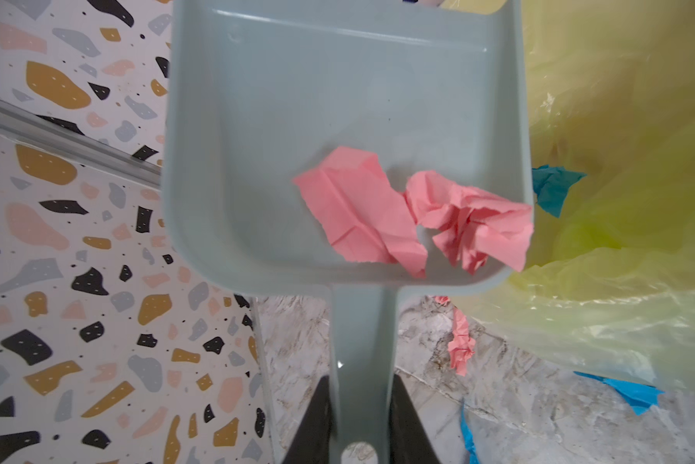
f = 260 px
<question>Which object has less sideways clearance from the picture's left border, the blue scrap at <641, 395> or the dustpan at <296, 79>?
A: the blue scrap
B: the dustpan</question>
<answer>B</answer>
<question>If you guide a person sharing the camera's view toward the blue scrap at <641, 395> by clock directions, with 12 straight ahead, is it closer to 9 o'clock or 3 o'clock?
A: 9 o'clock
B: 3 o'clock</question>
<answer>B</answer>
